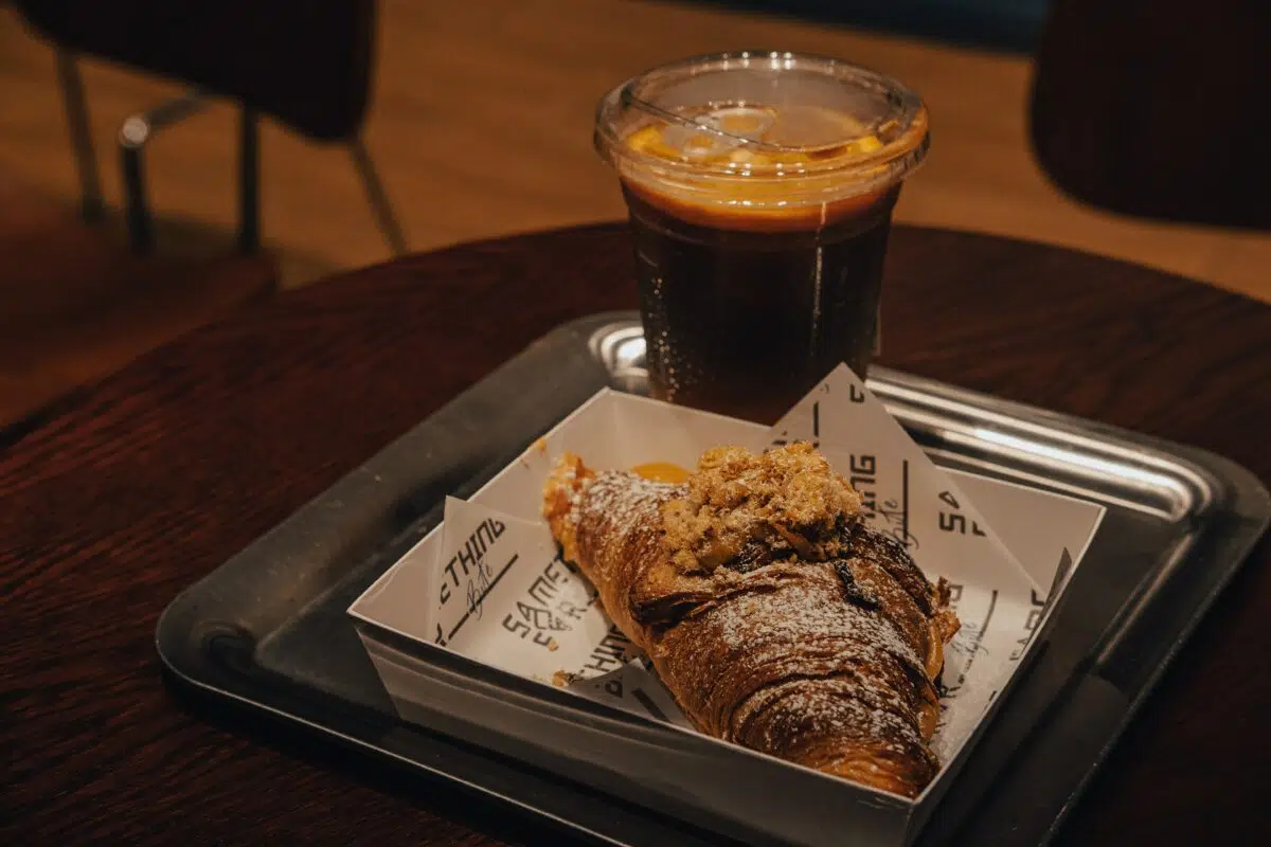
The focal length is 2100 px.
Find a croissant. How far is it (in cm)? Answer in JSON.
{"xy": [768, 607], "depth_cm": 53.1}
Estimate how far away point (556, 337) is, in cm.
70.2
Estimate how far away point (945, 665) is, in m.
0.554
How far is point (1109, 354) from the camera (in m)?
0.691
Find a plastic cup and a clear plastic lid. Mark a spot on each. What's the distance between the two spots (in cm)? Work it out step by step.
Plastic cup: pixel (757, 218), depth ≈ 59.7 cm
Clear plastic lid: pixel (763, 129), depth ≈ 62.1 cm
Offset across the image ≈ 2.9 cm
Depth offset = 62.1 - 59.7 = 2.4 cm
Straight-line distance = √(offset across the image² + depth offset²) = √(2.9² + 2.4²) = 3.8 cm
